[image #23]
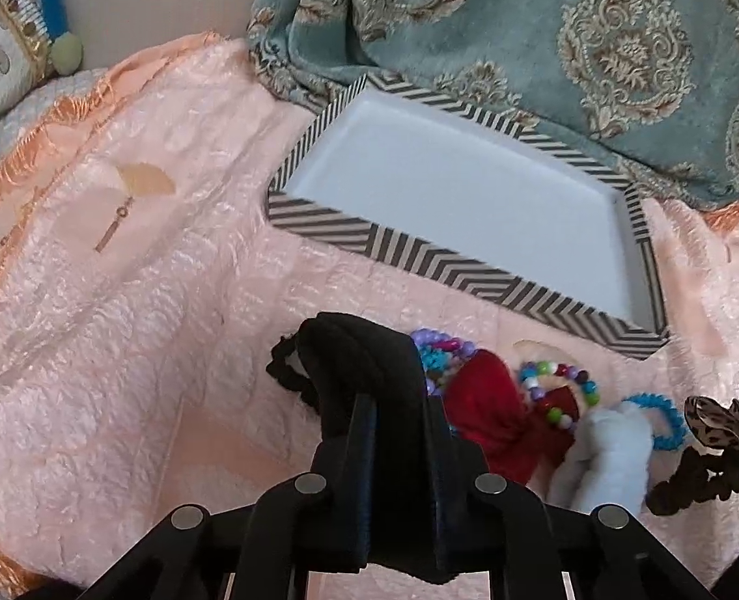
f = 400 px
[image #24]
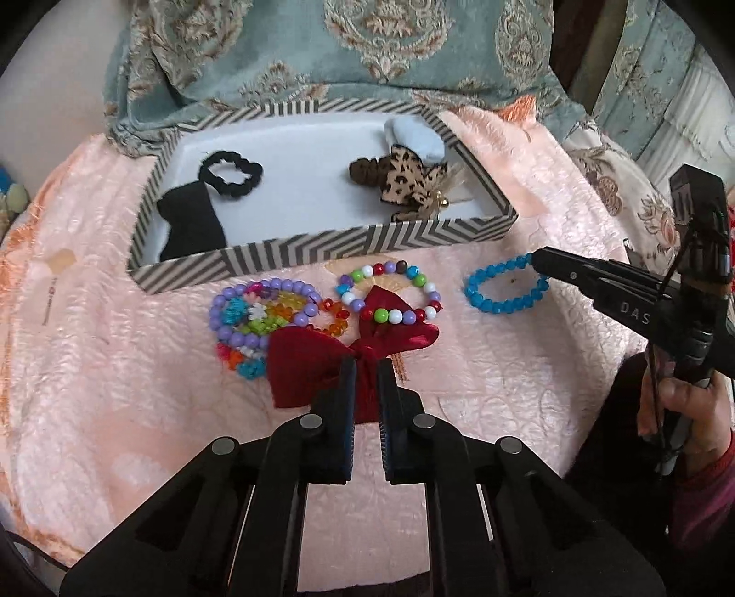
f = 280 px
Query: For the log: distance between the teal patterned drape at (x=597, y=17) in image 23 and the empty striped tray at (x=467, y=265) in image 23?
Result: Best guess: 407 millimetres.
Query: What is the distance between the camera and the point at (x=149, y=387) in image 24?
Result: 147 millimetres.
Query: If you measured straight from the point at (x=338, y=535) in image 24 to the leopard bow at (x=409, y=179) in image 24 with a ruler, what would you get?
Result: ~254 millimetres
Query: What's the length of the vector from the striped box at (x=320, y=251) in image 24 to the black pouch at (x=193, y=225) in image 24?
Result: Roughly 104 millimetres.
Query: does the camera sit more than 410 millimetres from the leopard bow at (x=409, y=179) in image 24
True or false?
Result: false
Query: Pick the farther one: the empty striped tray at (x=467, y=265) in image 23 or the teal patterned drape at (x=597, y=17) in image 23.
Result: The teal patterned drape.
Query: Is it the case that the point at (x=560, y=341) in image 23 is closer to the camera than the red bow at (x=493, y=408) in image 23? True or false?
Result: false
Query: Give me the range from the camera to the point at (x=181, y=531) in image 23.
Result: I'd say 62 millimetres.
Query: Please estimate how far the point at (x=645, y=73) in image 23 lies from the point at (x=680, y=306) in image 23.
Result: Around 322 millimetres.
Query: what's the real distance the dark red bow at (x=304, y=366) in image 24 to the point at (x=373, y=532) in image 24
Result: Estimated: 113 millimetres.
